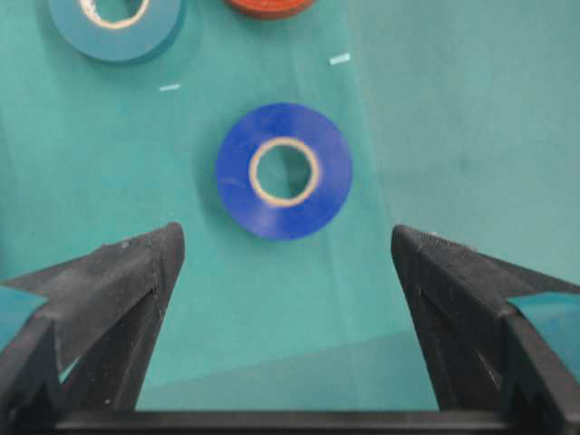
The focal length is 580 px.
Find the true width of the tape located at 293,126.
about 0.075 metres
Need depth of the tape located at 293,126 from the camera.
about 0.318 metres
